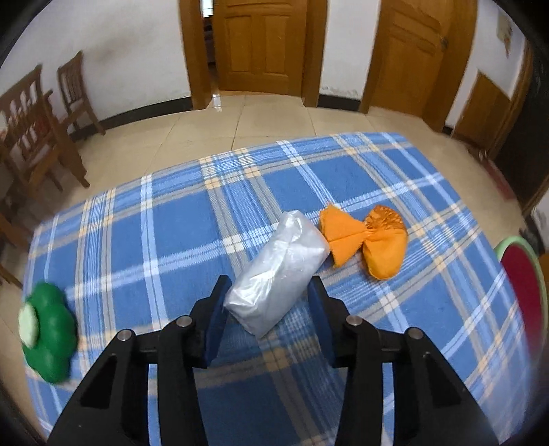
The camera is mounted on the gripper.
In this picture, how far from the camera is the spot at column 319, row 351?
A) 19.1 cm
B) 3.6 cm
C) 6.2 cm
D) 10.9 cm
D)
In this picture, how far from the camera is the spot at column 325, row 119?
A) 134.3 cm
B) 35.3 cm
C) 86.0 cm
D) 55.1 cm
A)
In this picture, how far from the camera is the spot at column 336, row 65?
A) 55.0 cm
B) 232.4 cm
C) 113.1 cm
C)
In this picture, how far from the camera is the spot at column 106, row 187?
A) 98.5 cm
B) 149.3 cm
A)
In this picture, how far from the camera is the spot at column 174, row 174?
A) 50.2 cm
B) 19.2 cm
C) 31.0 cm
B)
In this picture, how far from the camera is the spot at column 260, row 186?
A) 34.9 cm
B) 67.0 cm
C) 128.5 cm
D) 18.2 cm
D)
